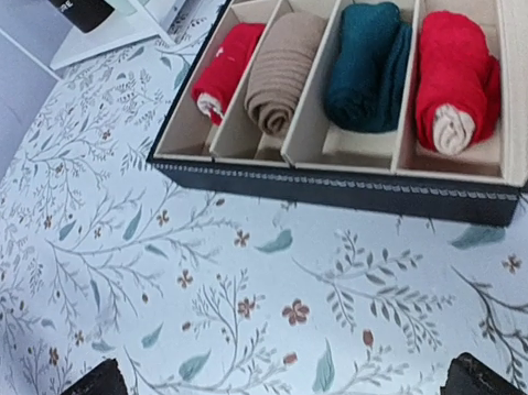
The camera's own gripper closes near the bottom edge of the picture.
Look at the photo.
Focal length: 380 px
Left or right of the gripper: the fabric at (460, 73)?
(A) left
(B) right

B

What forward advance puts the fingertips level with the fabric at (460, 73)?
(A) 0.132 metres
(B) 0.030 metres
(C) 0.063 metres

A

